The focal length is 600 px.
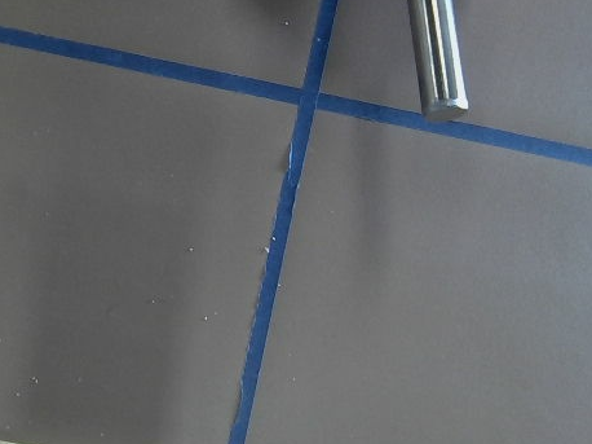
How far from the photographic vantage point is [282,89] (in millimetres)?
366

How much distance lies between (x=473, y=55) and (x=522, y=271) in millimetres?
135

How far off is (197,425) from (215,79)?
211mm

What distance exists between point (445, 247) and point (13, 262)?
0.26 m

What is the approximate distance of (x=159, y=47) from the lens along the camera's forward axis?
36.3 cm

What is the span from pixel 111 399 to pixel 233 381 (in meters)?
0.07

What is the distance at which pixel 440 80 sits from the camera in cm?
25.7

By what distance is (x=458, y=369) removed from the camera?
37.0cm

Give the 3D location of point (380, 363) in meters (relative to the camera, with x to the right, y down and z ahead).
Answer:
(0.052, 0.087, 0.368)

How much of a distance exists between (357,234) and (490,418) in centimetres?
14.0

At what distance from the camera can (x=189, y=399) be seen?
0.36 m

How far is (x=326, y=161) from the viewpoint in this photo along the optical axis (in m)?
0.37

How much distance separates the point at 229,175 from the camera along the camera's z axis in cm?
36.4

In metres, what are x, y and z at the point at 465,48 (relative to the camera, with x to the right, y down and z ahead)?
(0.103, -0.105, 0.372)

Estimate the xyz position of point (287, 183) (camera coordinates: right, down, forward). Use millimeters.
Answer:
(-5, -24, 366)

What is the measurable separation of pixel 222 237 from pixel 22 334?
0.14 metres

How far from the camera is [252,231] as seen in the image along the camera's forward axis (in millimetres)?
364

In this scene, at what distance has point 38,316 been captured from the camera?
0.36 metres
